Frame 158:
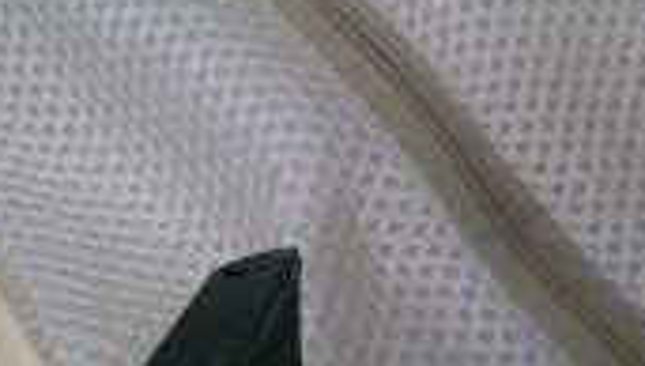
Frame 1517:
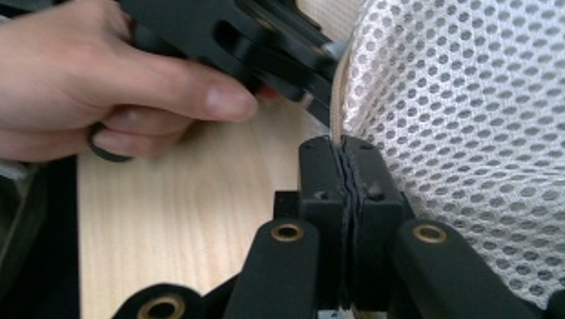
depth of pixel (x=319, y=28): 0.190 m
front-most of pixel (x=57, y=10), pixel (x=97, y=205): Pixel (x=57, y=10)
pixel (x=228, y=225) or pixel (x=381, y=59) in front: Pixel (x=381, y=59)
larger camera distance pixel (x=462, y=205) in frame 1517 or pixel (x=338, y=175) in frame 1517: Pixel (x=462, y=205) in frame 1517
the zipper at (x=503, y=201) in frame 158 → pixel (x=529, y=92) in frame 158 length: 0.021 m
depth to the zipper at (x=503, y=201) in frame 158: 0.139 m
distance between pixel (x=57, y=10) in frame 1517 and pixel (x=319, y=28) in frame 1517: 0.115 m
